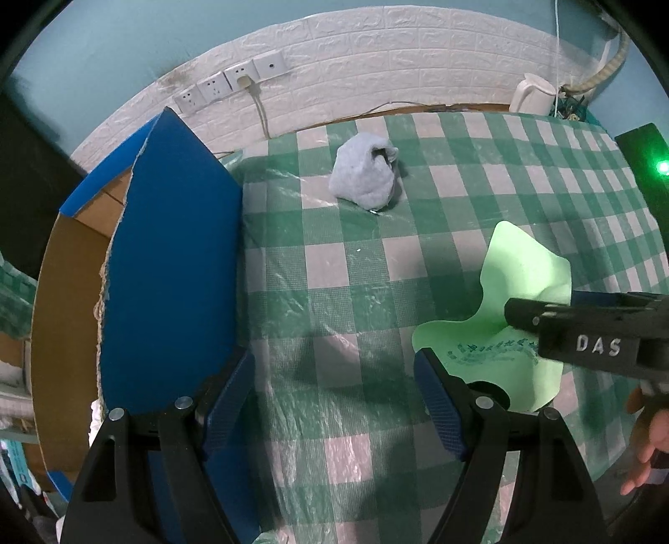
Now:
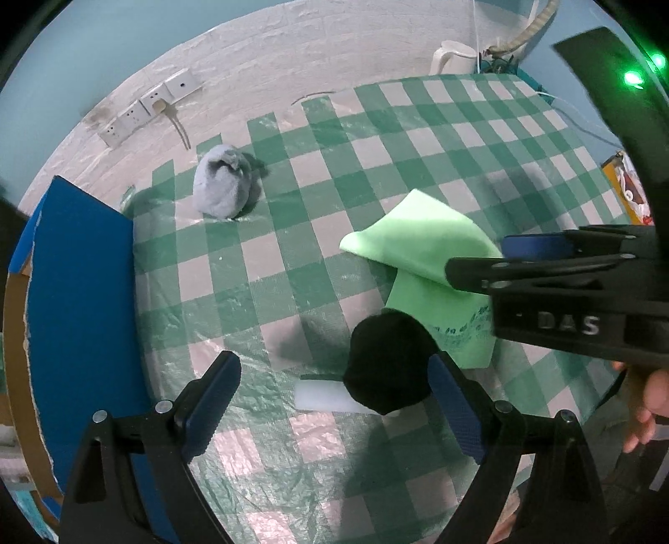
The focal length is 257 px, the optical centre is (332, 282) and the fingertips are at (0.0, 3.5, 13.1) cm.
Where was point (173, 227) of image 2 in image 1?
[298, 204]
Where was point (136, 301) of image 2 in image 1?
[243, 278]
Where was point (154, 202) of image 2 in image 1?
[272, 172]
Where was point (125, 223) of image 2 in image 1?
[233, 186]
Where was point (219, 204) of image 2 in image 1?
[369, 194]
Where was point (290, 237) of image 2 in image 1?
[432, 245]
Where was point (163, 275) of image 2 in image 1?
[285, 255]
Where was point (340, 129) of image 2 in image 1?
[472, 149]
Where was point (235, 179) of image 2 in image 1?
[391, 172]
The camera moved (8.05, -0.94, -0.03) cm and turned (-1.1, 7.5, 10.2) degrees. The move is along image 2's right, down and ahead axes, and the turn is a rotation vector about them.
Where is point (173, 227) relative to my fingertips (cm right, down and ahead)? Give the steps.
Match in image 1: (298, 204)
Lens distortion: too large to triangulate
Depth by eye: about 20.1 cm
Right of the camera: about -14.8 cm
Down from the camera: about -5.1 cm
Offset = (right, down, depth) - fingertips = (-14.8, -5.1, 20.1) - (0.0, 3.5, 13.1) = (-14.8, -8.6, 7.0) cm
Between the fingers? no
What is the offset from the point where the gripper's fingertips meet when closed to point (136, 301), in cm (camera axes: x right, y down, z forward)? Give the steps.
Match in image 1: (243, 278)
Lens distortion: too large to triangulate
Depth by eye: about 17.5 cm
Right of the camera: about -17.0 cm
Down from the camera: about 1.7 cm
Offset = (right, down, depth) - fingertips = (-17.0, 1.7, 17.5) - (0.0, 3.5, 13.1) = (-17.0, -1.8, 4.4) cm
Between the fingers? no
